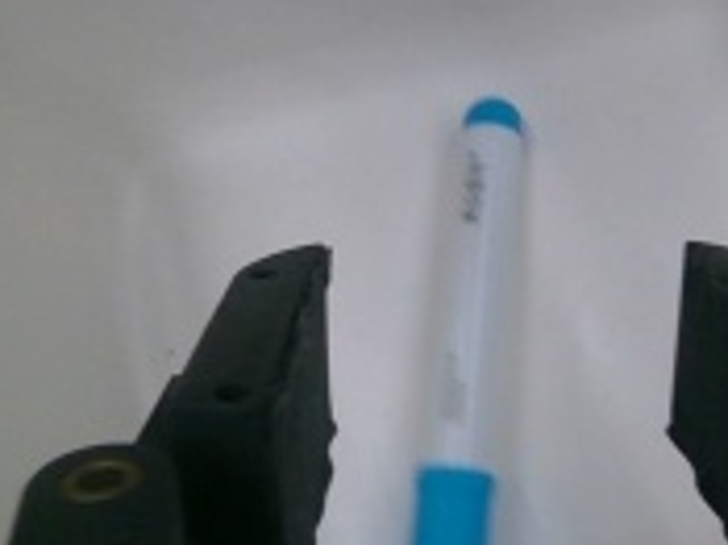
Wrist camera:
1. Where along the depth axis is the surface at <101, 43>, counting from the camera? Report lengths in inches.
approximately 7.5 inches
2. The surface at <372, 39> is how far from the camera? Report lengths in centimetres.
approximately 21.3 centimetres
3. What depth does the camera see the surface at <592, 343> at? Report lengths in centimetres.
approximately 21.3 centimetres
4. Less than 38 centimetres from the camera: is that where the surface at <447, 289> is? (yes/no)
yes
